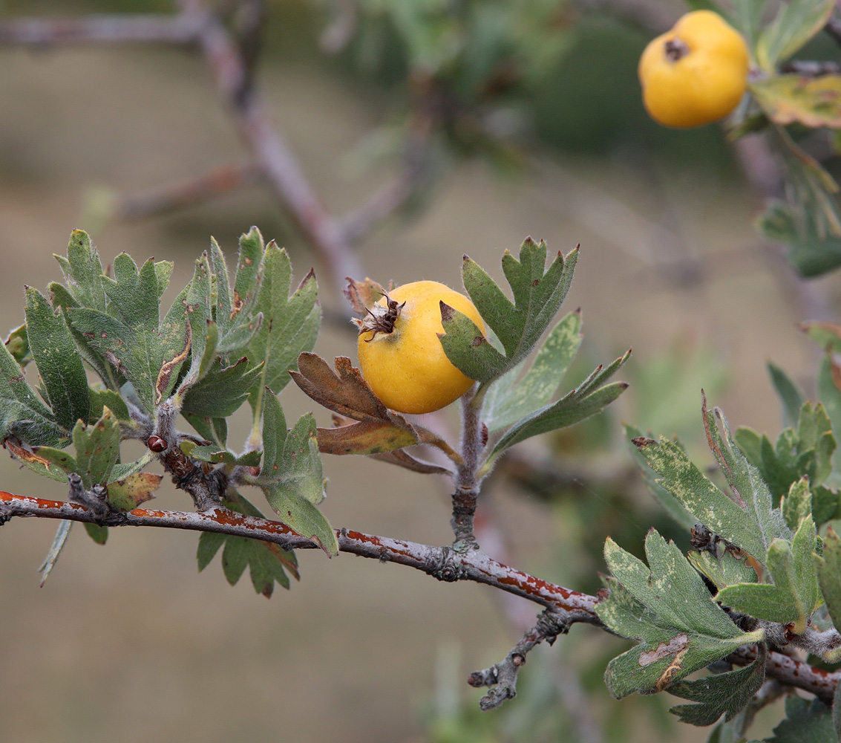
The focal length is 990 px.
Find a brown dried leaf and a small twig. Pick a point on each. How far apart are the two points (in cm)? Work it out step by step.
Brown dried leaf: at (343, 391), depth: about 14.1 cm
Small twig: at (467, 475), depth: about 15.6 cm
Difference across the image: about 2.3 cm
Depth difference = 15.6 - 14.1 = 1.5 cm
Total distance = sqrt(difference across the image^2 + depth difference^2) = sqrt(2.3^2 + 1.5^2) = 2.7 cm
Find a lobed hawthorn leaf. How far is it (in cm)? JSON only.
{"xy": [663, 618], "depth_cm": 13.6}
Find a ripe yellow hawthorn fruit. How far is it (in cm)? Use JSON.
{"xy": [412, 348], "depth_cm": 13.8}
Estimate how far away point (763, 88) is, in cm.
18.4
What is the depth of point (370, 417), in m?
0.14
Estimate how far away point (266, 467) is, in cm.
14.4
